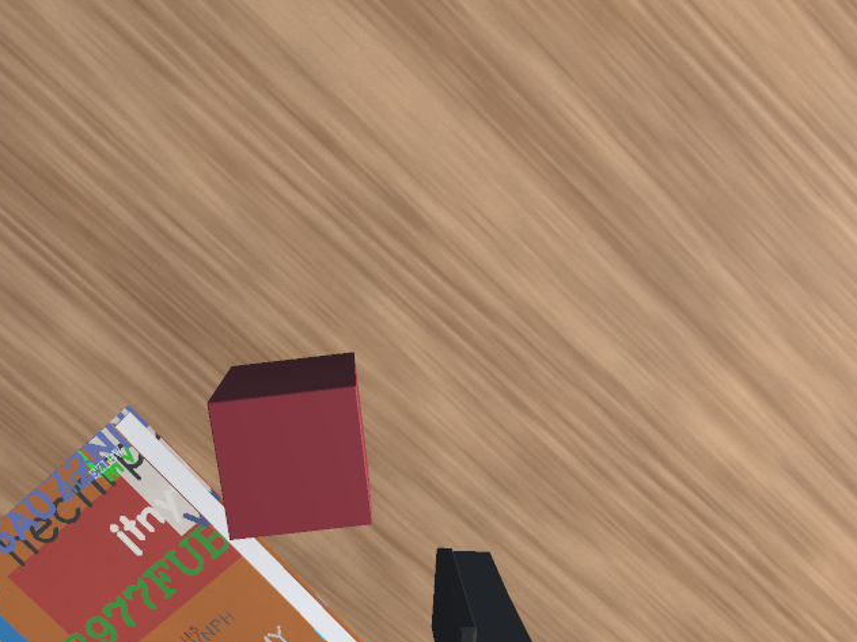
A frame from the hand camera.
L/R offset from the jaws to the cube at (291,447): right 1.1 cm
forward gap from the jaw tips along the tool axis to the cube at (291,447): 8.6 cm
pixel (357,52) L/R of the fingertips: right
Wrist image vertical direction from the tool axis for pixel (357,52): up
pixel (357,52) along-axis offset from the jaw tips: 12.9 cm
